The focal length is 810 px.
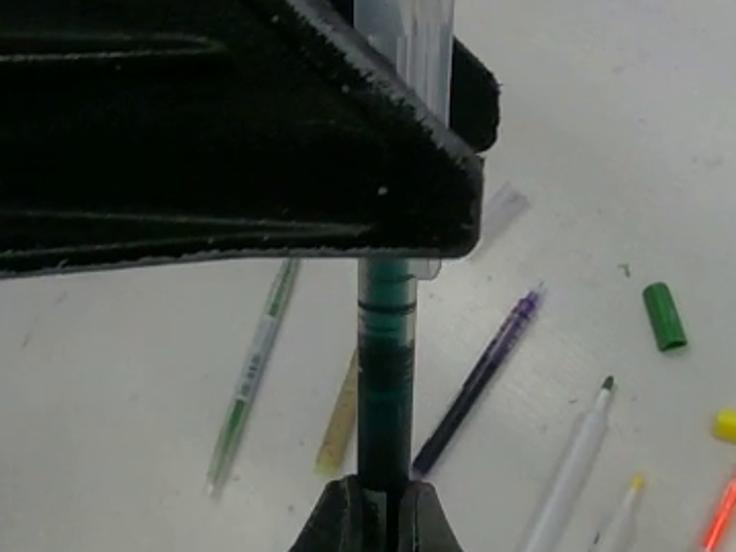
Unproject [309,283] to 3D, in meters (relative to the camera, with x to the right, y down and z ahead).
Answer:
(-0.032, 0.004, 0.446)

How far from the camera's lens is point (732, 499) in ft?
1.062

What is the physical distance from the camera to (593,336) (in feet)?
1.238

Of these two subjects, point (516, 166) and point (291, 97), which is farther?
point (516, 166)

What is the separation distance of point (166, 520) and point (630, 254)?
27.5 centimetres

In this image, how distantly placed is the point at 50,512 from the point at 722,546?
35.5 centimetres

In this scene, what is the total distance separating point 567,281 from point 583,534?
0.122 metres

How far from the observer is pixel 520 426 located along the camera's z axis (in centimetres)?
37.3

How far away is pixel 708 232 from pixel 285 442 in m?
0.233

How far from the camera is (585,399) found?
0.367 m

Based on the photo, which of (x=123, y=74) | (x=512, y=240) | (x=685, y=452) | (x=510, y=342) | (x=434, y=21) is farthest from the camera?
(x=512, y=240)

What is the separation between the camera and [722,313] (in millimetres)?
361

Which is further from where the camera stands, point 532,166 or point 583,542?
point 532,166

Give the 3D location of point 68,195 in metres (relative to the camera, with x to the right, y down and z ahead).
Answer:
(-0.036, -0.010, 0.099)

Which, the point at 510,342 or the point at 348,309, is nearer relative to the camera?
the point at 510,342

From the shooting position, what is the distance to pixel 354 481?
13.3cm

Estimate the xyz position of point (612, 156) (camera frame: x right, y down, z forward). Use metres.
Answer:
(0.124, -0.060, 0.412)

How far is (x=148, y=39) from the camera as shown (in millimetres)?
91

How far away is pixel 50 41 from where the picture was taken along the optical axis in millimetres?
92

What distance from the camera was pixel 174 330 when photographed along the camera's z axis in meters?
0.467

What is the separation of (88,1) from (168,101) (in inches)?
0.51

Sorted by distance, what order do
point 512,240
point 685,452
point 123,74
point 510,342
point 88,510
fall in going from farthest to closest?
point 88,510 > point 512,240 > point 510,342 > point 685,452 > point 123,74
